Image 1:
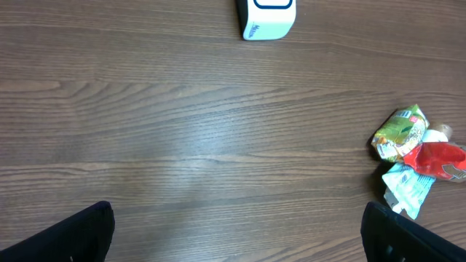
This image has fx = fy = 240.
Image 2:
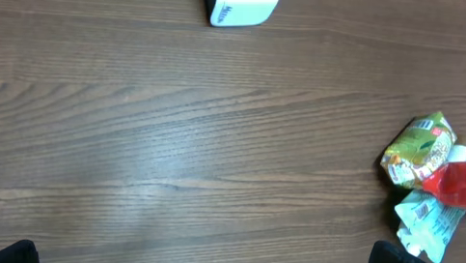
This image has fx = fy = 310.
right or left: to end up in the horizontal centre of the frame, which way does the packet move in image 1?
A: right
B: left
B
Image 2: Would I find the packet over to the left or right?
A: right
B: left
A
